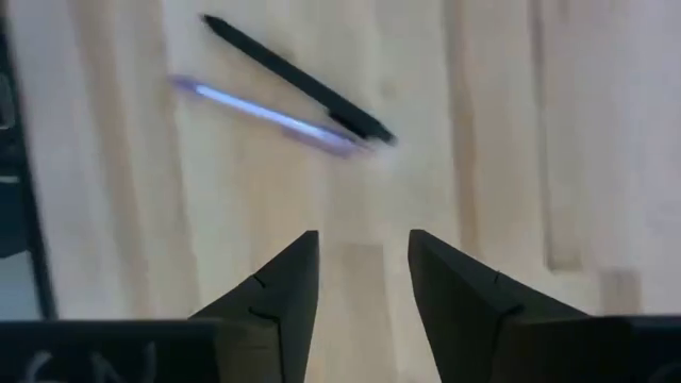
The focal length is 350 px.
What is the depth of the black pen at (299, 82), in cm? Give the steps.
Physical size ≈ 14.8 cm
Opposite edges: (202, 18), (392, 144)
Size in pixels = √((392 − 202)² + (144 − 18)²) = 228 px
Depth = focal length × physical size ÷ size in pixels = 350 × 14.8 ÷ 228 = 22.7 cm
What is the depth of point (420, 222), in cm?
20.8
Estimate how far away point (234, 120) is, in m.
0.230
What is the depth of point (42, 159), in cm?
27.7
